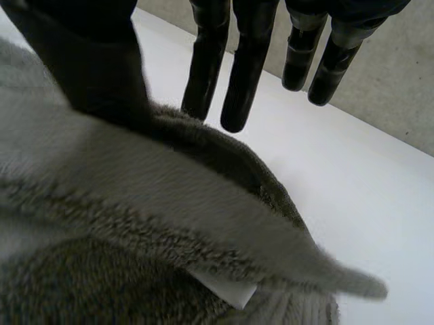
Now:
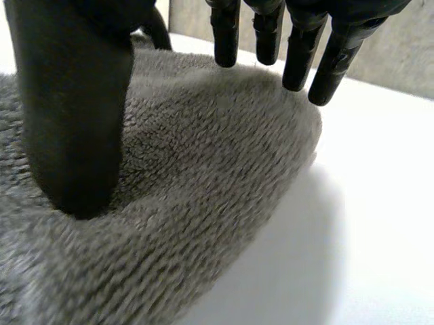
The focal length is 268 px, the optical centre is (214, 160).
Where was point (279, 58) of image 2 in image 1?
[195, 35]
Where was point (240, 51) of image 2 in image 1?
[160, 20]
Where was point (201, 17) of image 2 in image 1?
out of view
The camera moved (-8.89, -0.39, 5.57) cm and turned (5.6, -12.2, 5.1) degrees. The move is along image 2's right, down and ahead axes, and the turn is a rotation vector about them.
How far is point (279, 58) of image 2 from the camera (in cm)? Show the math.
Match in image 1: (195, 35)
Lens distortion: small
Without the rotation = (195, 35) rotated by (-5.6, 12.2, -5.1) degrees = (242, 65)
Shift in x = 242 - 279 = -37 px
Pixels from centre = 242 - 214 = 28 px
Depth = (focal length * move right - pixels from centre * move ahead) / shift = (268 * (-8.89) - 28 * 5.57) / (-37) = (-2382.52 - 155.96) / (-37) = -2538.48 / (-37) = 68.6 cm
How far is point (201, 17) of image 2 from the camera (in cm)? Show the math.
Match in image 1: out of view, so can't triangulate
Depth by eye ≈ 80.3 cm
